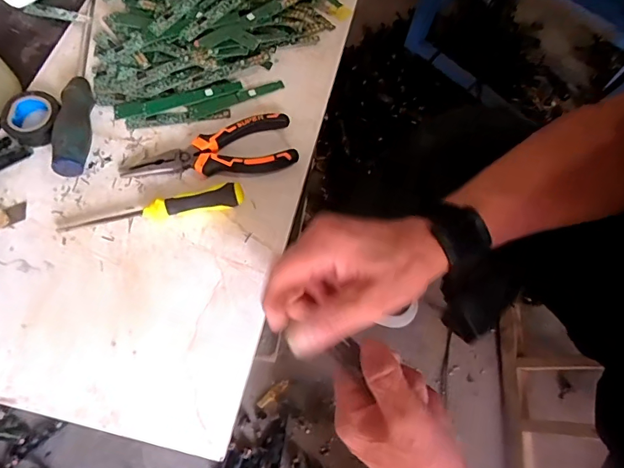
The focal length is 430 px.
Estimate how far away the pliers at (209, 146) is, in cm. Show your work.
Edge pixels: (120, 168), (288, 126)
Real size parallel to the image plane ≈ 16.5 cm
Size in the image = √((288 - 120)² + (168 - 126)²) = 173 px
Depth = focal length × real size / size in the image = 430 × 16.5 / 173 = 41.0 cm
